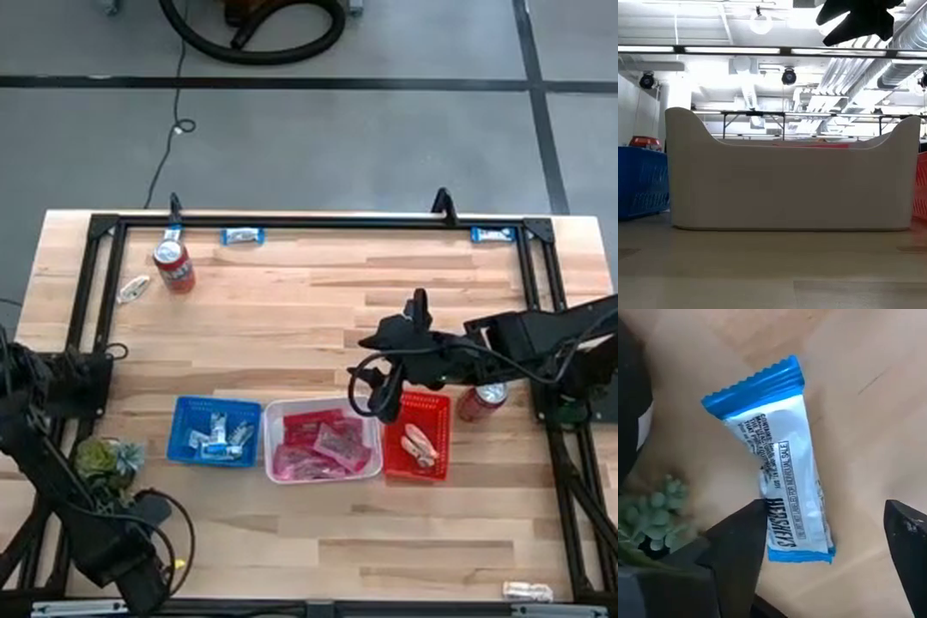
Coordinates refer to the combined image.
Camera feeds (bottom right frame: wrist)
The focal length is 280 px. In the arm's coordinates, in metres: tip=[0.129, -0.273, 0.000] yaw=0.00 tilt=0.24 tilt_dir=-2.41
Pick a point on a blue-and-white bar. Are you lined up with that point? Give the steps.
Blue-and-white bar: pixel (783, 464)
Spot straight below the gripper: (829, 512)
Gap right in the image ≈ -0.017 m
Gap up in the image ≈ 0.023 m
Image right, in the arm's axes = (cos(yaw), sin(yaw)) = (cos(0.00), sin(0.00)) = (1.000, 0.000)
Image up, in the arm's axes = (-sin(yaw), cos(yaw)) = (0.000, 1.000)
Move = gap right · image right + gap up · image up = -0.017 · (1.000, 0.000) + 0.023 · (0.000, 1.000) = (-0.017, 0.023) m
New position = tip + move = (0.129, -0.273) + (-0.017, 0.023) = (0.112, -0.250) m
Length of the move = √((-0.017)² + 0.023²) = 0.029 m
Lined up (within 0.02 m)? 0.029 ≥ 0.02, so no
